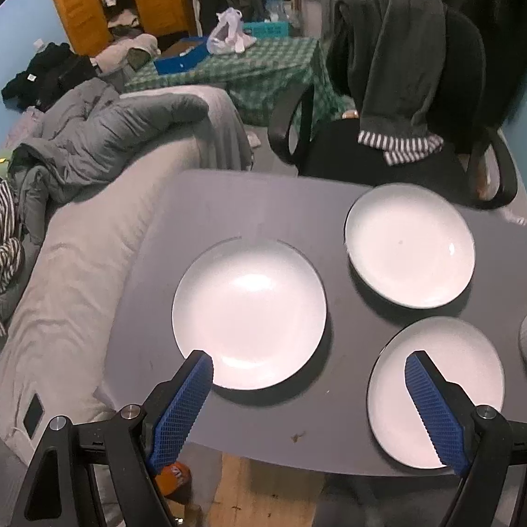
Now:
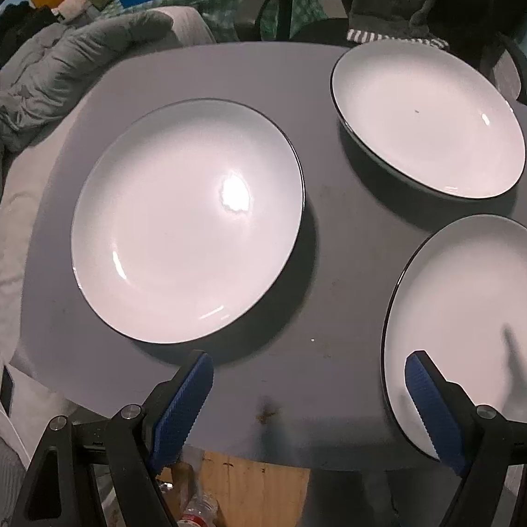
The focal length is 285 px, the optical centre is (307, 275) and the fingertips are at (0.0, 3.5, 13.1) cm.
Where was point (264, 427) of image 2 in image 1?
[296, 445]
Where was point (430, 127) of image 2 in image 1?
[409, 256]
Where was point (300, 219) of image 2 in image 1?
[324, 323]
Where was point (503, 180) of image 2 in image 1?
[453, 290]
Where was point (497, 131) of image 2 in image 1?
[457, 255]
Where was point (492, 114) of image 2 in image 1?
[456, 242]
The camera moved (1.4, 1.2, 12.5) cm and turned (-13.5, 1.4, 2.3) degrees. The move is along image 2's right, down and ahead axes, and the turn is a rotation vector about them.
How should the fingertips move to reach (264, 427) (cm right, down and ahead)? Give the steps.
In image 1: (296, 445)
Lens distortion: too large to triangulate
Estimated depth ≈ 17.0 cm
Right of the camera ≈ -2.9 cm
Down from the camera ≈ 10.2 cm
Offset = (right, down, depth) - fingertips = (-2.9, 10.2, 17.0) - (0.0, 3.5, 13.1) = (-2.9, 6.7, 3.9) cm
Between the fingers? no
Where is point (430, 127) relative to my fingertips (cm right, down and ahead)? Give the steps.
In image 1: (409, 256)
Lens distortion: too large to triangulate
Estimated depth ≈ 18.7 cm
Right of the camera ≈ 9.7 cm
Down from the camera ≈ -11.6 cm
Offset = (right, down, depth) - fingertips = (9.7, -11.6, 18.7) - (0.0, 3.5, 13.1) = (9.7, -15.1, 5.6) cm
Between the fingers? no
